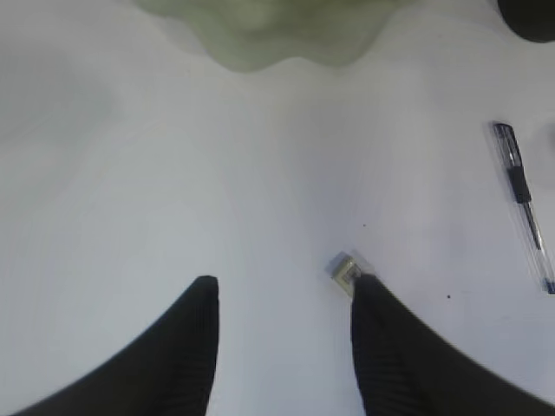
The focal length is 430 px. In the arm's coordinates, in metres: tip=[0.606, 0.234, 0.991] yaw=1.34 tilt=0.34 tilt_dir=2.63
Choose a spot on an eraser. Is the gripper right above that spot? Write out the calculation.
Eraser: at (342, 271)
Where the gripper would land: (255, 222)
Offset right in the image ≈ 0.067 m
Offset up in the image ≈ -0.038 m
Image right, in the arm's axes = (cos(yaw), sin(yaw)) = (cos(1.34), sin(1.34)) = (0.229, 0.973)
Image up, in the arm's axes = (-sin(yaw), cos(yaw)) = (-0.973, 0.229)
Move = offset right · image right + offset up · image up = 0.067 · (0.229, 0.973) + (-0.038) · (-0.973, 0.229) = (0.052, 0.056) m
Target = tip + move = (0.606, 0.234) + (0.052, 0.056) = (0.658, 0.290) m
Length of the move = √(0.052² + 0.056²) = 0.076 m
Lined up (within 0.02 m)? 0.076 ≥ 0.02, so no
